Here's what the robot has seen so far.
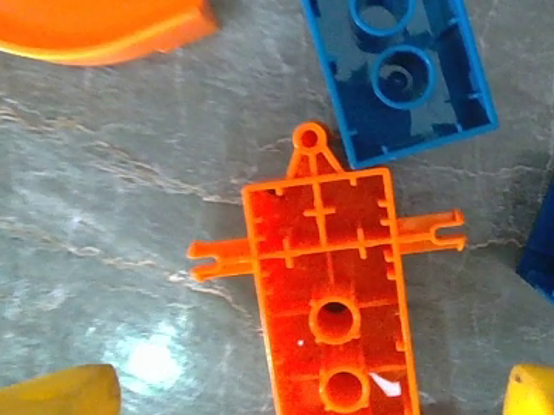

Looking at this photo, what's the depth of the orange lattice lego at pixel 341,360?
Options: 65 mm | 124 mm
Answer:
124 mm
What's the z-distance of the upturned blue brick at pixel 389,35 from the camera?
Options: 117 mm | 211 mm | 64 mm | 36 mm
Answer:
117 mm
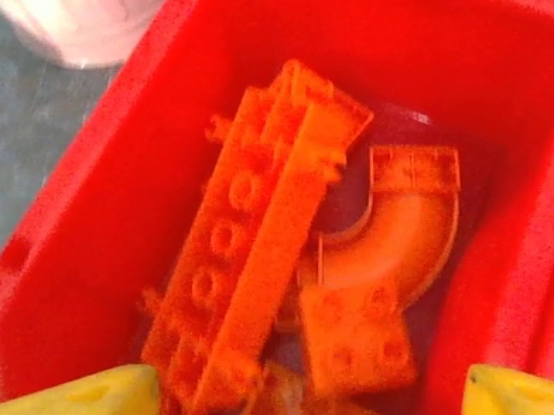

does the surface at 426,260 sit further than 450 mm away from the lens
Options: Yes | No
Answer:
No
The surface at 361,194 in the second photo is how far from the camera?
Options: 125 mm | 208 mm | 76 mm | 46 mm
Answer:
208 mm
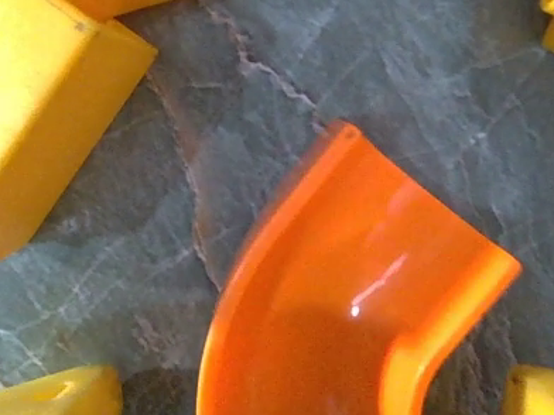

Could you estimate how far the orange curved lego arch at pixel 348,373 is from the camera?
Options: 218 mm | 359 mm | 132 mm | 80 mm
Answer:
80 mm
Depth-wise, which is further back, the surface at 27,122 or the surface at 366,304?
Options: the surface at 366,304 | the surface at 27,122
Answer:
the surface at 366,304
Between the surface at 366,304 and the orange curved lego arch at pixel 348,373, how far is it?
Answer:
11 mm
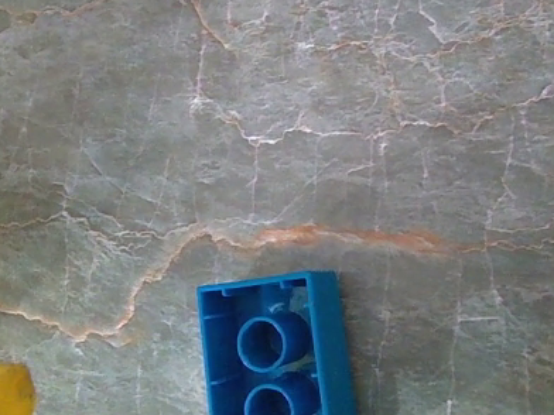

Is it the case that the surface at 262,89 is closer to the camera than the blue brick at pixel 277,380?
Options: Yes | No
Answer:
No
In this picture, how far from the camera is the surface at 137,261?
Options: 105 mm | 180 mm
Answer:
180 mm
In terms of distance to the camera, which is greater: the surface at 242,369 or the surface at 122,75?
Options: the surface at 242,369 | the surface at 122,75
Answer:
the surface at 122,75
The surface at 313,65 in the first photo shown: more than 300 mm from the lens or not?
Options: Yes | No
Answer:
No
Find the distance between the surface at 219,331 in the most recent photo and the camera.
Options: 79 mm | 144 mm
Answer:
144 mm
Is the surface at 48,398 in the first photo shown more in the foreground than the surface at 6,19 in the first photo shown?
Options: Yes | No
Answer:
Yes
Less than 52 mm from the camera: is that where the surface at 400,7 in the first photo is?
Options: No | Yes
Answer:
No
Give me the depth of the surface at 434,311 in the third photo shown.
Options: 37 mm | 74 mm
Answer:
74 mm
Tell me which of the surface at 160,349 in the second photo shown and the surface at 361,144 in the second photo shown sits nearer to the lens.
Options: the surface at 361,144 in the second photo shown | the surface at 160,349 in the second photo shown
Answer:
the surface at 160,349 in the second photo shown
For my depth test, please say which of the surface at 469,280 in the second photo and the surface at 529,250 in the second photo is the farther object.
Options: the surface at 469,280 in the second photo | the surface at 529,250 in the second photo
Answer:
the surface at 469,280 in the second photo
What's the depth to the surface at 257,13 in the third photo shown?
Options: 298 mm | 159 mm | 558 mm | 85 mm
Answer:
85 mm
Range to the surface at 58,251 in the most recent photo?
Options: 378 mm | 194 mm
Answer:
194 mm
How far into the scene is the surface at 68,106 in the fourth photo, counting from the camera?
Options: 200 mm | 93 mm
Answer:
200 mm
